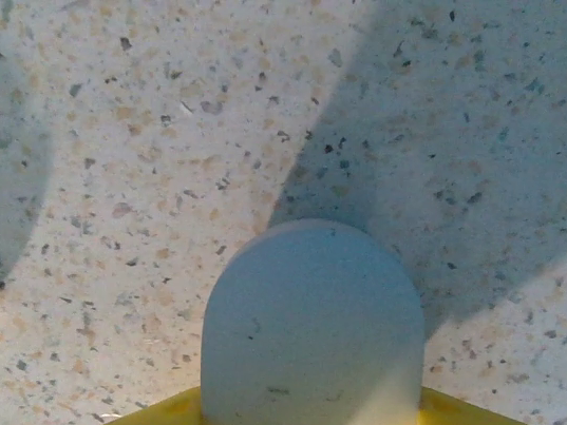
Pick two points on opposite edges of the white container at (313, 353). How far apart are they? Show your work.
Physical size ≈ 3.8 cm
Edge pixels: (202, 363), (421, 363)
Size in pixels = 421 - 202 = 219 px
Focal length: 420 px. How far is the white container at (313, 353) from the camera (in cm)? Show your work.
Depth = focal length × physical size / size in pixels = 420 × 3.8 / 219 = 7.3 cm
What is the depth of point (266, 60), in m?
0.086
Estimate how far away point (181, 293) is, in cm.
9.6
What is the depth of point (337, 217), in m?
0.092
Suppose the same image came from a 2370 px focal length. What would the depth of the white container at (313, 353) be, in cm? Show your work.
Depth = focal length × physical size / size in pixels = 2370 × 3.8 / 219 = 41.1 cm
